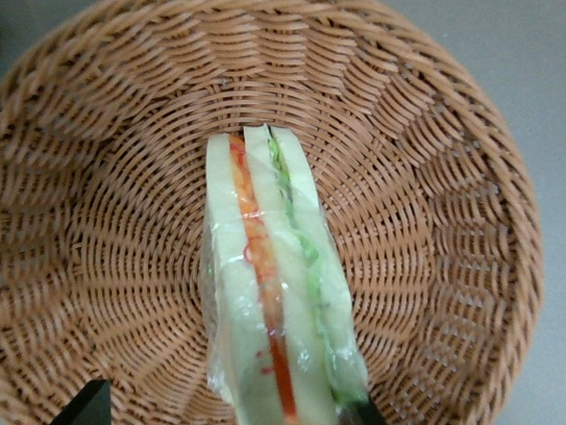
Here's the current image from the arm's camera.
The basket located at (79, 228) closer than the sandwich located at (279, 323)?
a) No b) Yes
a) No
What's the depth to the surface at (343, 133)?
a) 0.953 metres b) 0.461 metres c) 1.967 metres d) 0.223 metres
d) 0.223 metres
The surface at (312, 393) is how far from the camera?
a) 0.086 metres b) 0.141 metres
b) 0.141 metres
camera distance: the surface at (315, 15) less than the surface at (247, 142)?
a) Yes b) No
a) Yes
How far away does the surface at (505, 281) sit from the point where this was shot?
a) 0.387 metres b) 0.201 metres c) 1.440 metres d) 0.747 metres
b) 0.201 metres
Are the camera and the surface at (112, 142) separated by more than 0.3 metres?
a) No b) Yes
a) No
